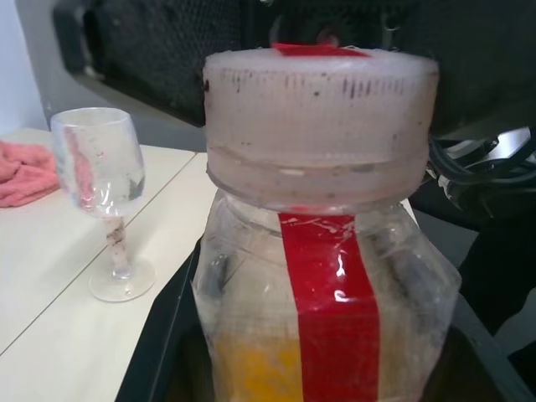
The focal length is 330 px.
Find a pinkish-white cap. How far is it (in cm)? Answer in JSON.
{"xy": [313, 134], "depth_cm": 5.4}
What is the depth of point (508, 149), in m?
0.238
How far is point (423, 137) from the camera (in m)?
0.062
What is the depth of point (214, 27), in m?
0.063
